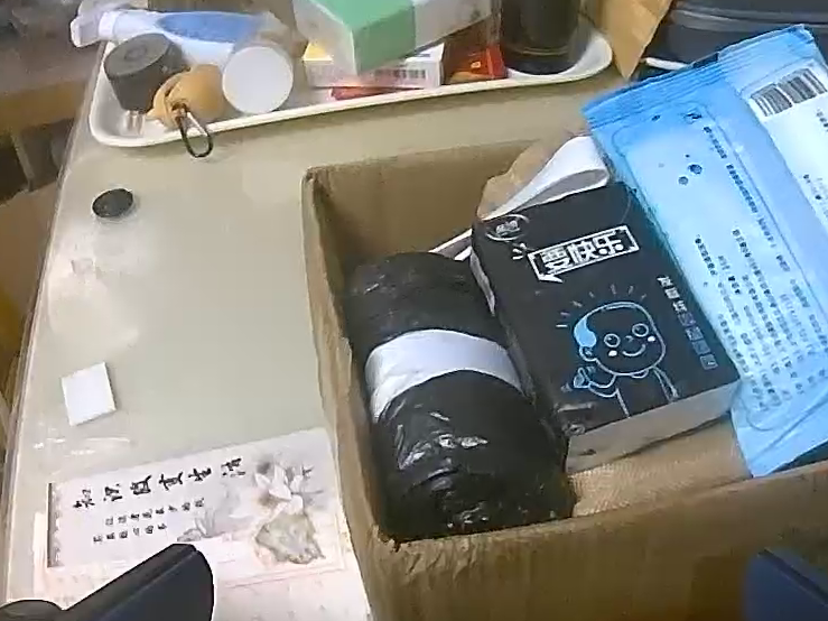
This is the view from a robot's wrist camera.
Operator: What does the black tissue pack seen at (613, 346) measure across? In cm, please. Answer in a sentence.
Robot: Edge to edge, the black tissue pack seen at (613, 346) spans 5.0 cm.
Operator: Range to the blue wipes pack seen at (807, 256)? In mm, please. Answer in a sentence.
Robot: The camera sees the blue wipes pack seen at (807, 256) at a depth of 215 mm.
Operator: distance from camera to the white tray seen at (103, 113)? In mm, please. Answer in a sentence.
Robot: The white tray seen at (103, 113) appears at a camera distance of 601 mm.
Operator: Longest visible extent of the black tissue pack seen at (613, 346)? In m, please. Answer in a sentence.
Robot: Along its longest axis, the black tissue pack seen at (613, 346) measures 0.075 m.
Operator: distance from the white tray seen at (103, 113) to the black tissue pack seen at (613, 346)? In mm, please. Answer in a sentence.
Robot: Between the white tray seen at (103, 113) and the black tissue pack seen at (613, 346), the distance is 551 mm.
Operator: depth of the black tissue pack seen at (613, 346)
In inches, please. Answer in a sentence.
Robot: The black tissue pack seen at (613, 346) appears at a camera distance of 8.3 in.
